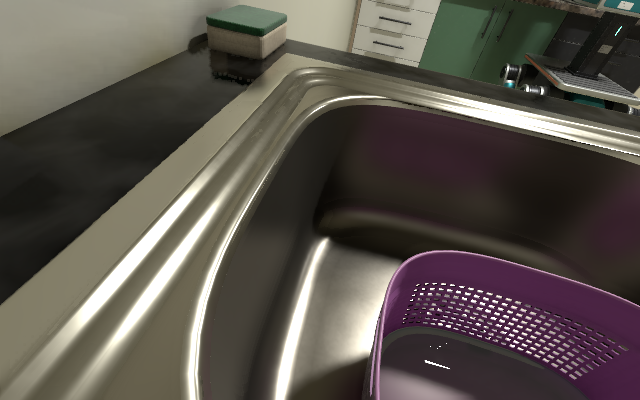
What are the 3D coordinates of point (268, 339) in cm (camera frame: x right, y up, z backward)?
(-4.6, -12.4, -27.0)

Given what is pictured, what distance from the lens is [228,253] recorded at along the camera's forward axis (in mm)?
151

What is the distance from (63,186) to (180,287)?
0.087 meters

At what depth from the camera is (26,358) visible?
3.74 inches

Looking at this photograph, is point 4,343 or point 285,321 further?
point 285,321

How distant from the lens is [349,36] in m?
2.019

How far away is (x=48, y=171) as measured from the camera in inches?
6.31

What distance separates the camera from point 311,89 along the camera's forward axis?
312mm

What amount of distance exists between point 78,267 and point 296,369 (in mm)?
206

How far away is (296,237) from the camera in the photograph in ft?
1.099

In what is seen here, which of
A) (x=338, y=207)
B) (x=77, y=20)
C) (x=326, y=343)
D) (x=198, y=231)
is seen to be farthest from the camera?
(x=338, y=207)

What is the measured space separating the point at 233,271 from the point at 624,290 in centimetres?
43.6

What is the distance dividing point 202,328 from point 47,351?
0.047 meters

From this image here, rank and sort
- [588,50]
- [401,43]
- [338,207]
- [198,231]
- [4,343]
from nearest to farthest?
[4,343], [198,231], [338,207], [588,50], [401,43]

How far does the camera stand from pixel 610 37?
135.1 centimetres

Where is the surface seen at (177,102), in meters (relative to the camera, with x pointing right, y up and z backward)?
(-0.111, 0.076, -0.236)

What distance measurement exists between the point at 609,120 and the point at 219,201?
0.448 metres

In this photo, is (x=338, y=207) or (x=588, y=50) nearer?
(x=338, y=207)

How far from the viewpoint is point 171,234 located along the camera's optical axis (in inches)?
5.68

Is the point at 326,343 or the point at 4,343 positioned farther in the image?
the point at 326,343

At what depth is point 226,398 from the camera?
145mm

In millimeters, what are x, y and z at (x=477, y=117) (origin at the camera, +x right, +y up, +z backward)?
(167, 88, -321)

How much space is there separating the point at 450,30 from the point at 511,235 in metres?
1.892
